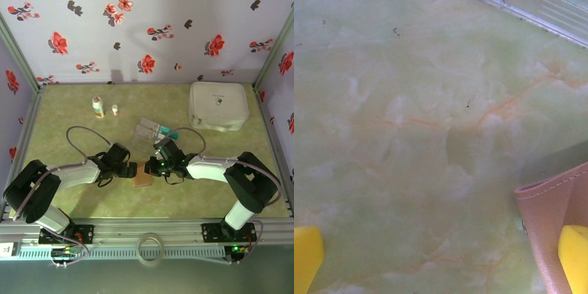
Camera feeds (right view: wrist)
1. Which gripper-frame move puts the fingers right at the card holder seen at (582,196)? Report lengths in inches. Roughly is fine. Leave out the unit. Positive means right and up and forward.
(+2, +0, +0)
